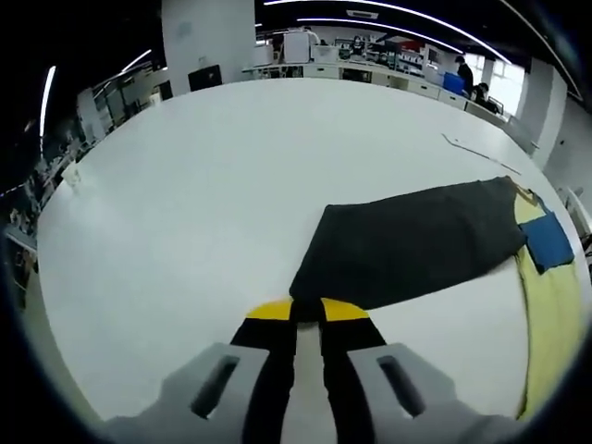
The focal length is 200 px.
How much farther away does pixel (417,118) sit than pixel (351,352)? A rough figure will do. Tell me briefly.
Something like 354 mm.

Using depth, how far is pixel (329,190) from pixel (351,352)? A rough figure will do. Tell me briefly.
Around 174 mm, point to point.

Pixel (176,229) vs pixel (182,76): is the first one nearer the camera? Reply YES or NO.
YES

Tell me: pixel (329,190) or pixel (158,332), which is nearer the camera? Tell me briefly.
The nearer one is pixel (158,332).

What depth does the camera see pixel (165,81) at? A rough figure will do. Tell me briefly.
I'd say 1732 mm.

